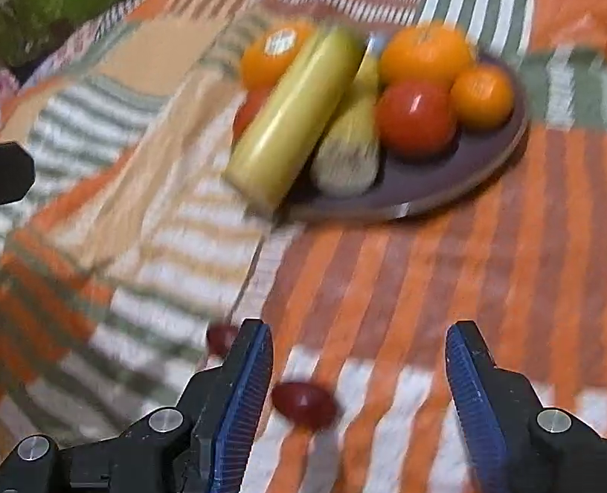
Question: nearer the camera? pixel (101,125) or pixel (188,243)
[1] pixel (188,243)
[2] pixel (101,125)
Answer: [1] pixel (188,243)

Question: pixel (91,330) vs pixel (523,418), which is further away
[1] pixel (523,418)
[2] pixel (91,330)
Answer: [2] pixel (91,330)

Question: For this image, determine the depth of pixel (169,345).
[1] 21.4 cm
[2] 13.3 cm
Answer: [1] 21.4 cm

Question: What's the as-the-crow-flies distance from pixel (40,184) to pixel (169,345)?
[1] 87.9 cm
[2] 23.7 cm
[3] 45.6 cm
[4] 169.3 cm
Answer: [2] 23.7 cm

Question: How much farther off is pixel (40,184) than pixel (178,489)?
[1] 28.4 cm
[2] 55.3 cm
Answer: [1] 28.4 cm

